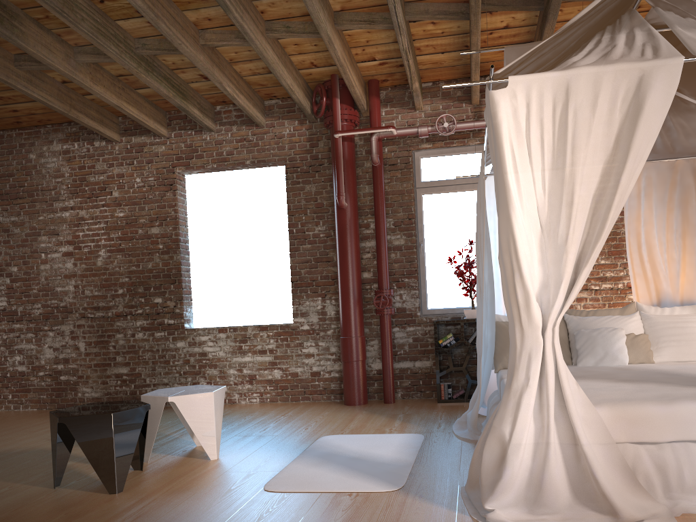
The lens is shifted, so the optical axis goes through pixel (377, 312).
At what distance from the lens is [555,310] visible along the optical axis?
111 inches

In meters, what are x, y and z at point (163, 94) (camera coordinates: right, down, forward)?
(-2.05, -2.07, 5.70)

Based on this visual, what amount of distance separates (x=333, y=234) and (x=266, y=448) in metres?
2.80

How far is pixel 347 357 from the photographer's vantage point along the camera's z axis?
6.26 metres

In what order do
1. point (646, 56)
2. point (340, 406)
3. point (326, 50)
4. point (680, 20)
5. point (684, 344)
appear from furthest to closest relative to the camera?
point (340, 406)
point (326, 50)
point (684, 344)
point (680, 20)
point (646, 56)

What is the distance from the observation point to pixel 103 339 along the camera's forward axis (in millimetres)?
7046

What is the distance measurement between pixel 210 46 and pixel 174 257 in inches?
100

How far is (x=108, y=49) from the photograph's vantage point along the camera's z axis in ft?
15.7

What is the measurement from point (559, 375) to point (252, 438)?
2937mm

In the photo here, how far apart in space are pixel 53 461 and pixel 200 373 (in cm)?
310

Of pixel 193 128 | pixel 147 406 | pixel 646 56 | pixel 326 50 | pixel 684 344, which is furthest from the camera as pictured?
pixel 193 128

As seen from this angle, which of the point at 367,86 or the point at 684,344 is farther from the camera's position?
the point at 367,86

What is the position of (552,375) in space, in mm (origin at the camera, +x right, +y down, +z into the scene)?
(826, 296, 2834)

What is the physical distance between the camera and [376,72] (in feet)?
19.9

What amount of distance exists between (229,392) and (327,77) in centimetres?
357

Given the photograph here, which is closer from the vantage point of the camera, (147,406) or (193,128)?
(147,406)

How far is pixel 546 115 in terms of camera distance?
283 centimetres

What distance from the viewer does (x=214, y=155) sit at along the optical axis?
22.2 feet

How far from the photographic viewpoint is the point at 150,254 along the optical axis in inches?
273

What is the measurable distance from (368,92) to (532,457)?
15.1 feet

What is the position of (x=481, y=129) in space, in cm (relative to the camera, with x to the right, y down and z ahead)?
(108, -193, 630)

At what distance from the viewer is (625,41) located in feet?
10.2

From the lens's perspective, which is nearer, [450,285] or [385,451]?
[385,451]
